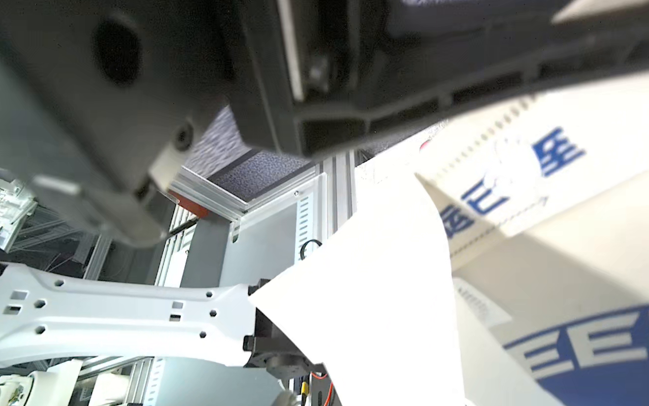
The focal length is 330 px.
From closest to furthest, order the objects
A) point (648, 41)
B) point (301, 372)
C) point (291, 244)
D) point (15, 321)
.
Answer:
point (648, 41), point (15, 321), point (301, 372), point (291, 244)

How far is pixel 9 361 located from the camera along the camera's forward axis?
26.9 cm

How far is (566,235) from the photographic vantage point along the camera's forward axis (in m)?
0.080

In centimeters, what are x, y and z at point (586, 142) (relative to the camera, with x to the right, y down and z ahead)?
(5.5, -1.2, 6.4)

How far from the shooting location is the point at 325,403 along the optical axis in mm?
389

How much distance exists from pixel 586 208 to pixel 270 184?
24.25 inches

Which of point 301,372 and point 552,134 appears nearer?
point 552,134

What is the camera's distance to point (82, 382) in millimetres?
834

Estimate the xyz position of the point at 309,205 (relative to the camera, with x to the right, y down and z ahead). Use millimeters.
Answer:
(-21, 5, 589)

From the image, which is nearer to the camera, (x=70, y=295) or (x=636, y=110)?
(x=636, y=110)

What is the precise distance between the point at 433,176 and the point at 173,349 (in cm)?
29.7

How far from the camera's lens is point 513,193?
3.01 inches

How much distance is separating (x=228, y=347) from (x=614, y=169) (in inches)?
12.21

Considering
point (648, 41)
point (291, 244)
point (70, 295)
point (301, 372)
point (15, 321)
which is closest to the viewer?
point (648, 41)

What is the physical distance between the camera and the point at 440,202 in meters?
0.085

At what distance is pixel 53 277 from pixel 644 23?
364 mm

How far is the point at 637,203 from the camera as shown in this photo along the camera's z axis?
68 millimetres

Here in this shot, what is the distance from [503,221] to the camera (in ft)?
0.271

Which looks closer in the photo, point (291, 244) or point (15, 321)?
point (15, 321)

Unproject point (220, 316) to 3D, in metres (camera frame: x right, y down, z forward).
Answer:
(-0.093, 0.098, 0.313)

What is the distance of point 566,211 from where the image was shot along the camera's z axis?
7.6 cm

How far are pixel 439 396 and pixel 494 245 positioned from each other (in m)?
0.041

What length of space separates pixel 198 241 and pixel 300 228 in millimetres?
330
